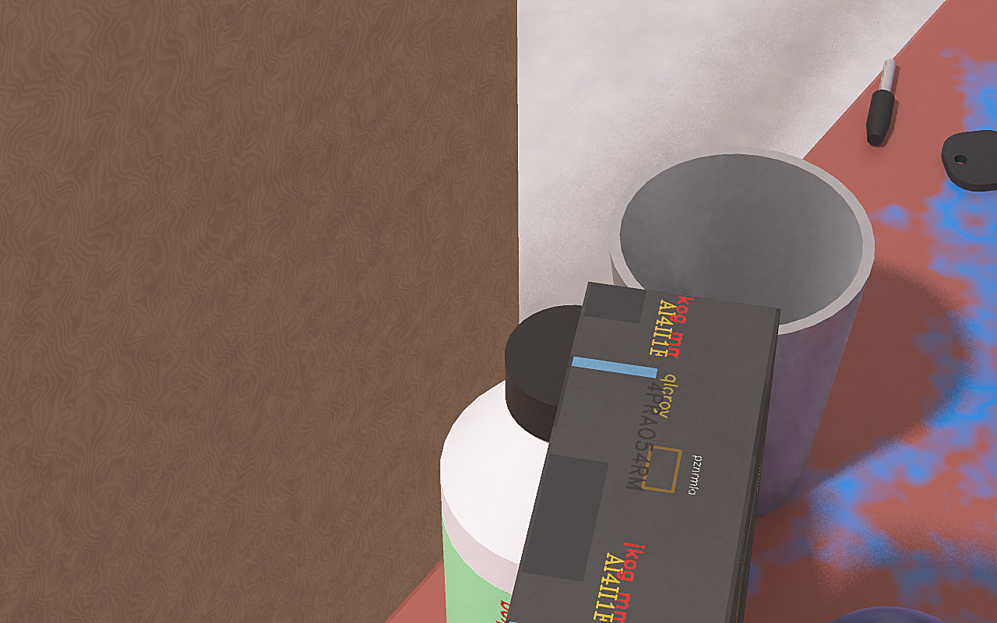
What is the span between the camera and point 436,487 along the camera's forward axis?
1.35m

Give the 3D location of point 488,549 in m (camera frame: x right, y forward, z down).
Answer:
(-0.002, 0.518, 0.054)

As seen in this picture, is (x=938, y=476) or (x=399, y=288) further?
(x=399, y=288)

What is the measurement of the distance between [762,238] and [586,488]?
22.8 cm

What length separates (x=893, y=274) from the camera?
696 millimetres

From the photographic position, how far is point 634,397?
419 mm

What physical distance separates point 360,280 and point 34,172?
0.29 metres

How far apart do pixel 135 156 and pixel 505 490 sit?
1.540ft

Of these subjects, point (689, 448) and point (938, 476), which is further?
point (938, 476)

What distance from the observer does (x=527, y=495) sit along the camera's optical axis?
511mm

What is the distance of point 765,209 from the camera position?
2.014 feet

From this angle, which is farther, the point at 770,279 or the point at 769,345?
the point at 770,279

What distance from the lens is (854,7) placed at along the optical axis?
6.188 feet

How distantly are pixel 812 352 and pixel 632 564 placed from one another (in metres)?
0.19

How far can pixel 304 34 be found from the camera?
101.4cm

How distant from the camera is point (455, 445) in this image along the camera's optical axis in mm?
532

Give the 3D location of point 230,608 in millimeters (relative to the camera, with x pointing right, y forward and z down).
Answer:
(-140, 1200, 155)

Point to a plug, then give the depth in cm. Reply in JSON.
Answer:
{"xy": [881, 106], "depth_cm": 73.5}
